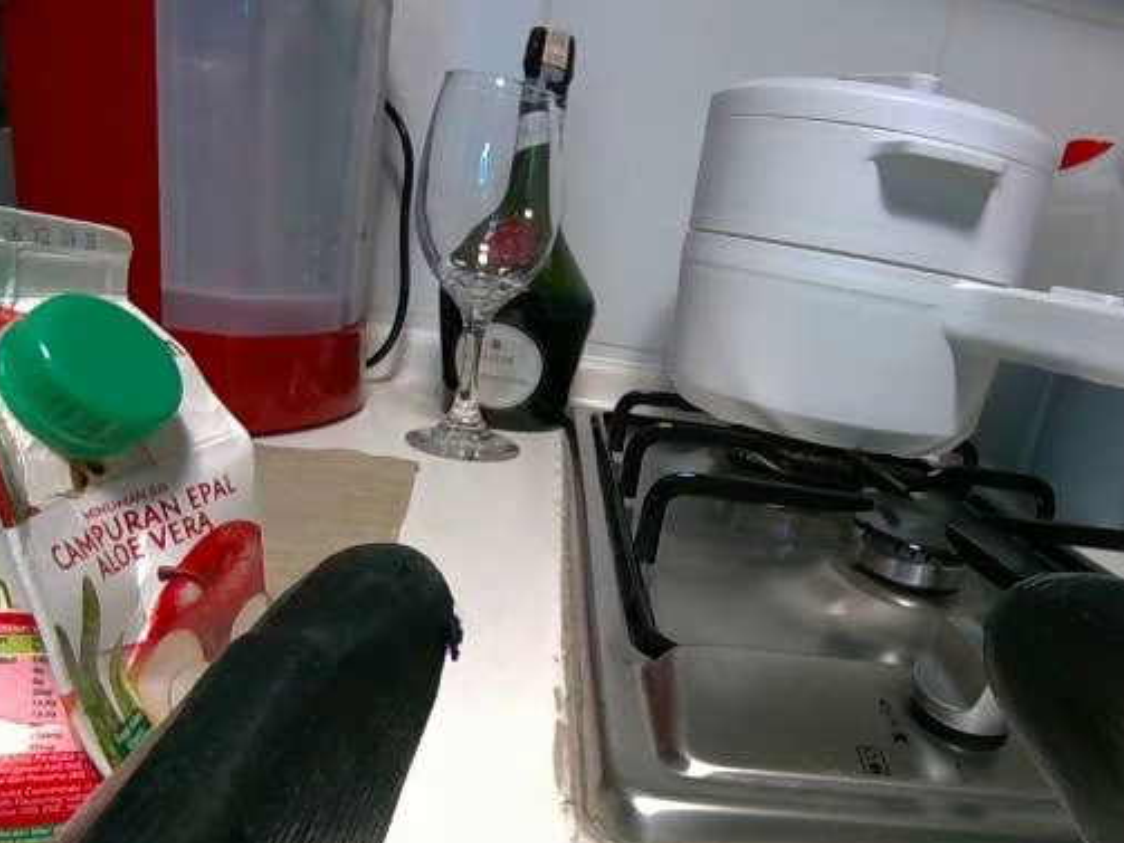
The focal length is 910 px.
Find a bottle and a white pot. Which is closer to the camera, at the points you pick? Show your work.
Bottle: pixel (537, 334), depth: about 55.4 cm
White pot: pixel (915, 177), depth: about 42.0 cm
Compare the depths: 42.0 < 55.4
Closer to the camera: white pot
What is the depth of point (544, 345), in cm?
56.1
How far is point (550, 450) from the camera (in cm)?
55.3
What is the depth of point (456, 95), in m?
0.461
